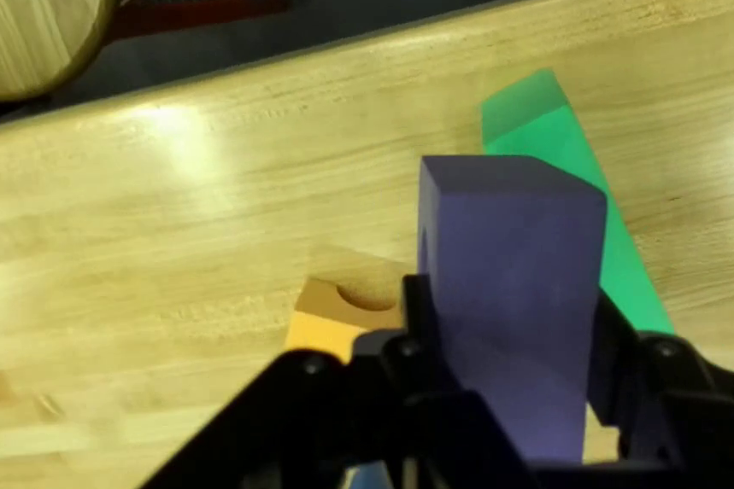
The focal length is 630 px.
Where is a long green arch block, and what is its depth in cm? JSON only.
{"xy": [529, 121], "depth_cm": 24.3}
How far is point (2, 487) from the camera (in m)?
0.503
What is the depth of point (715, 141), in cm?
31.1
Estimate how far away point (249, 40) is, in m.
1.301
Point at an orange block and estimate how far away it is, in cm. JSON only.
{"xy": [328, 323], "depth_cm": 34.4}
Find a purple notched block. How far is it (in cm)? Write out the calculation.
Position in the image: (510, 215)
Edges: (435, 306), (594, 311)
Apparent size = sqrt((594 - 435)^2 + (311 - 306)^2) = 159 px
True size ≈ 3.7 cm
Depth = focal length * true size / apparent size = 630 * 3.7 / 159 = 14.7 cm
